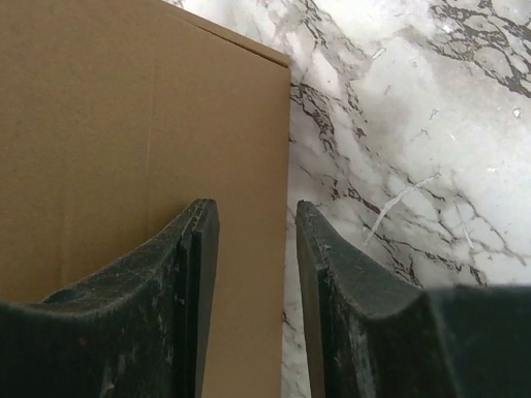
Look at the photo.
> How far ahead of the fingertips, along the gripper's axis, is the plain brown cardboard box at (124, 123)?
0.8 cm
